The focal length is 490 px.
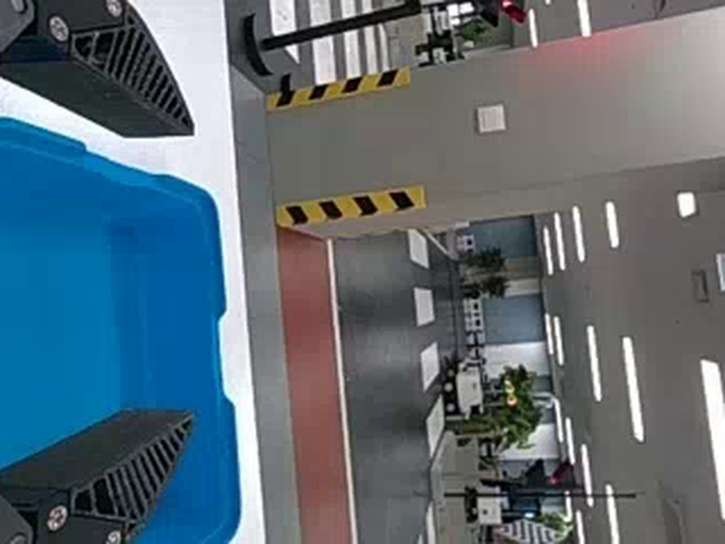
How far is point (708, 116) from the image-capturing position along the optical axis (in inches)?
83.33

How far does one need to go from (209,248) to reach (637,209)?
5.593 metres

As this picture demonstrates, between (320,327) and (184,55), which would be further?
(320,327)

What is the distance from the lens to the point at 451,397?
9.176m

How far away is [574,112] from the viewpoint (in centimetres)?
226.8

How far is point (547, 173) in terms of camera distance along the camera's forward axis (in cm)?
227.8

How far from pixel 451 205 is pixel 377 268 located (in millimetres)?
2385

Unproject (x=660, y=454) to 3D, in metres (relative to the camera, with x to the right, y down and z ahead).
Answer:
(3.282, 2.014, 5.323)

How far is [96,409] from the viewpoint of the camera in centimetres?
41.7

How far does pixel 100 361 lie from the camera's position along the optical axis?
16.81 inches

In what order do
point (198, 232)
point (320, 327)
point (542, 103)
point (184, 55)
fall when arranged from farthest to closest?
point (320, 327) → point (542, 103) → point (184, 55) → point (198, 232)

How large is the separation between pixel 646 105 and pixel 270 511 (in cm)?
249.5

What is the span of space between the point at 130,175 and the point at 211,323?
0.511 feet

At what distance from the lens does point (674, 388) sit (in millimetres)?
4738

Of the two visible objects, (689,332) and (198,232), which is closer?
(198,232)

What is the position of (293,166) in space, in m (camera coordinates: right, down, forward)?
(-0.366, -0.560, 2.619)

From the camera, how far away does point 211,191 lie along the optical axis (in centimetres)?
61.7

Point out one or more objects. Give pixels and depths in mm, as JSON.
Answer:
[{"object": "bin", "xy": [53, 295], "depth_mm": 388}]
